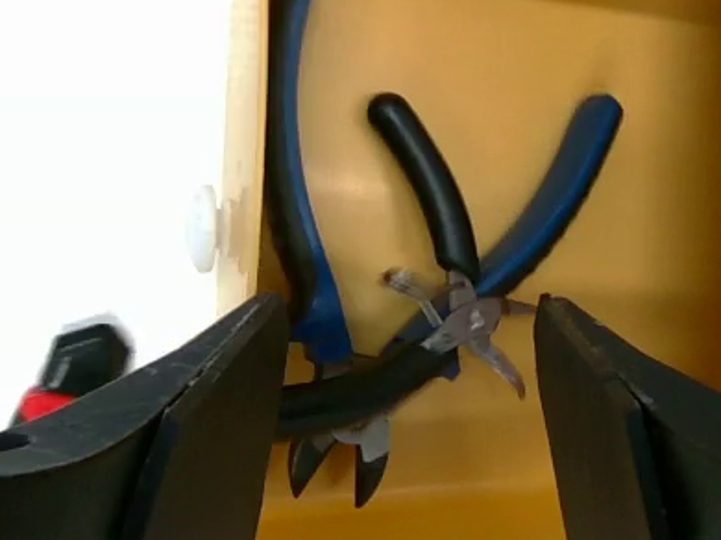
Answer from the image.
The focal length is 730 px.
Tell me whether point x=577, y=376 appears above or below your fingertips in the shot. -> below
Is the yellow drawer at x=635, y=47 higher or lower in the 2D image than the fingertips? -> higher
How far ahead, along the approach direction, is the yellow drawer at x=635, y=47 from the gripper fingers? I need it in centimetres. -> 12.5
